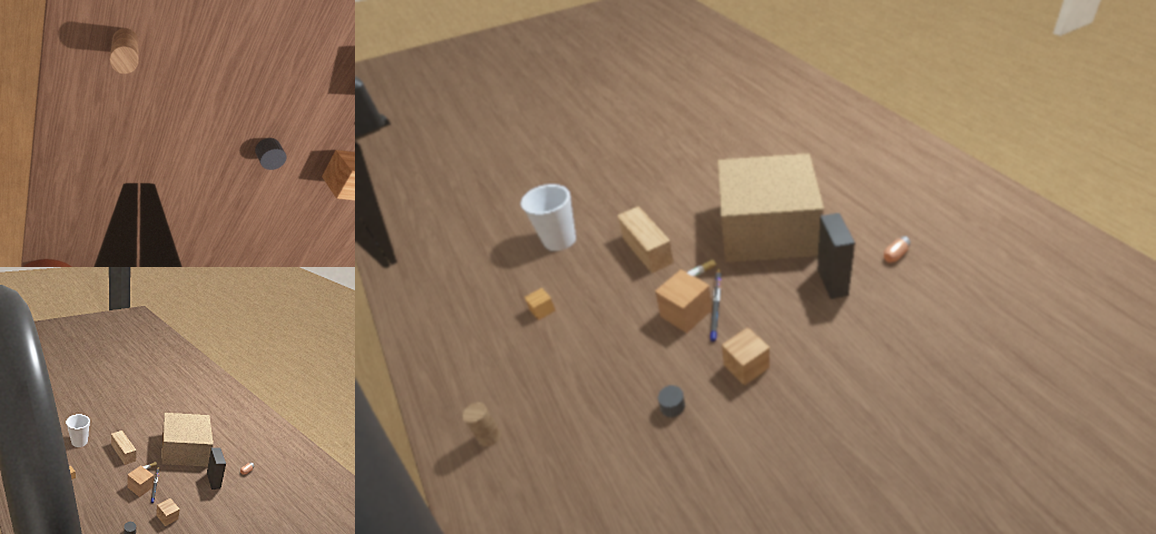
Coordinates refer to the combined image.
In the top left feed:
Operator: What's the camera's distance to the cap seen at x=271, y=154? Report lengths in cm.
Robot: 42.5 cm
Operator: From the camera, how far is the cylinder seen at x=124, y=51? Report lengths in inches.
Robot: 12.4 in
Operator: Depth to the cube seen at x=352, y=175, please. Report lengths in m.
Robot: 0.429 m
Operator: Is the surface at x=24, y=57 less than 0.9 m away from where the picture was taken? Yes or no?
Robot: no
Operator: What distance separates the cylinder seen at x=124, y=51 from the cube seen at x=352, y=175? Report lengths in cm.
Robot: 28.9 cm
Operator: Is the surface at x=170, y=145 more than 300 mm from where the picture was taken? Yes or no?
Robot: yes
